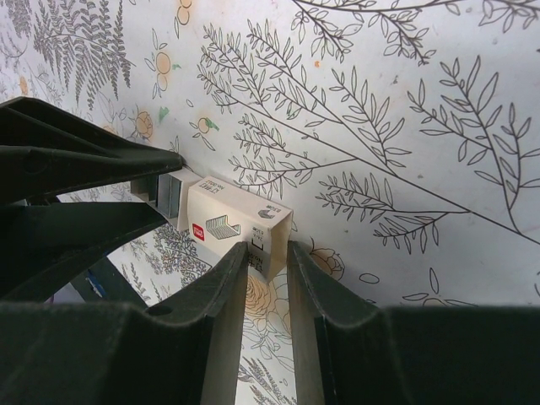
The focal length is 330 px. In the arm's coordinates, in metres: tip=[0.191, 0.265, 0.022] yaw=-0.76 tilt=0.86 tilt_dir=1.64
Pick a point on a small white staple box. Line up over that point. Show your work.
Small white staple box: at (228, 215)
Going straight down, the gripper lands at: (267, 248)
Gap right in the image ≈ -0.019 m
Gap up in the image ≈ 0.013 m
Image right, in the arm's axes = (cos(yaw), sin(yaw)) = (cos(-0.76), sin(-0.76)) = (0.725, -0.689)
Image up, in the arm's axes = (-sin(yaw), cos(yaw)) = (0.689, 0.725)
Move = gap right × image right + gap up × image up = -0.019 × (0.725, -0.689) + 0.013 × (0.689, 0.725) = (-0.005, 0.023) m
Target = tip + move = (0.191, 0.265) + (-0.005, 0.023) = (0.186, 0.288) m
Length of the move = √((-0.005)² + 0.023²) = 0.024 m
Lined up before the move (within 0.02 m)? 0.024 ≥ 0.02, so no
